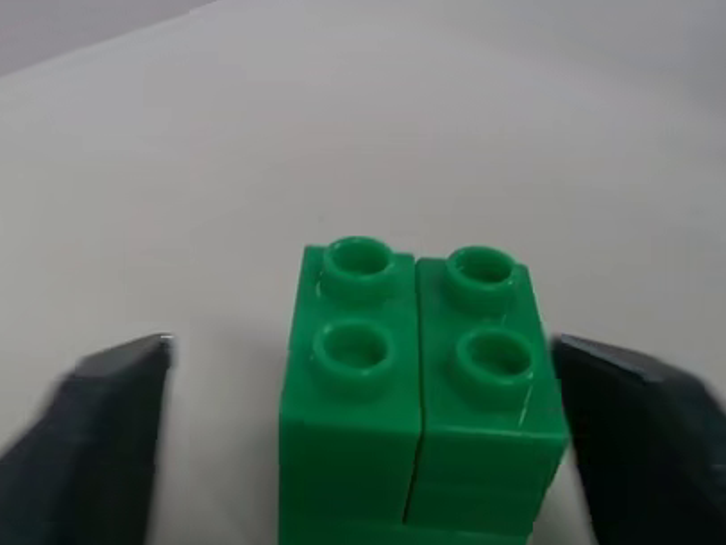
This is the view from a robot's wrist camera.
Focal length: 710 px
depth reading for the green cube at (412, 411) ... 8.0 cm
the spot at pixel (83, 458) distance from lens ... 6.9 cm
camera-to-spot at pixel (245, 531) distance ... 10.1 cm
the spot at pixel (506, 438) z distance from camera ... 7.8 cm
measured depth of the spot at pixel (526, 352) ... 8.4 cm
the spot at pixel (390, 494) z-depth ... 8.3 cm
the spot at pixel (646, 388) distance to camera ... 8.7 cm
